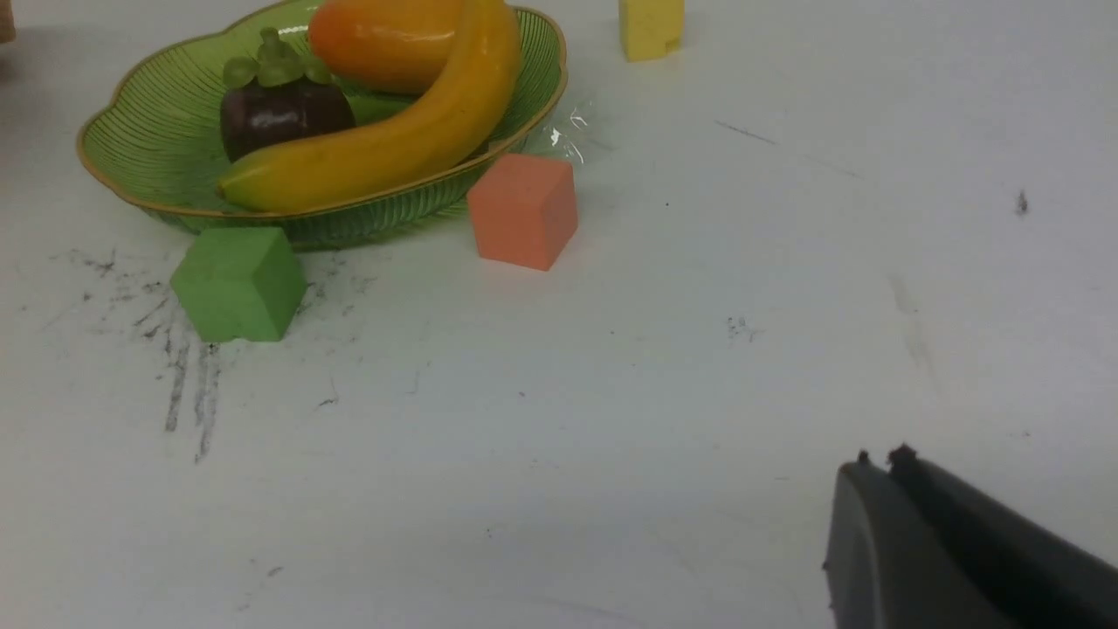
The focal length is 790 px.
Question: If the image is covered over from the top downward, is the banana hidden before the yellow cube at pixel (638,40)?
Answer: no

Question: If a robot correctly reported which side of the banana the yellow cube at pixel (638,40) is on, what did it report, left or right?
Answer: right

Question: If the two objects switched spots, which would shift right in the camera's view, the banana or the orange foam cube at pixel (521,202)?
Answer: the banana

Question: In a depth visualization where nearer surfaces are drawn brighter, which would appear darker, the orange foam cube at pixel (521,202) or the yellow cube at pixel (638,40)?
Answer: the yellow cube

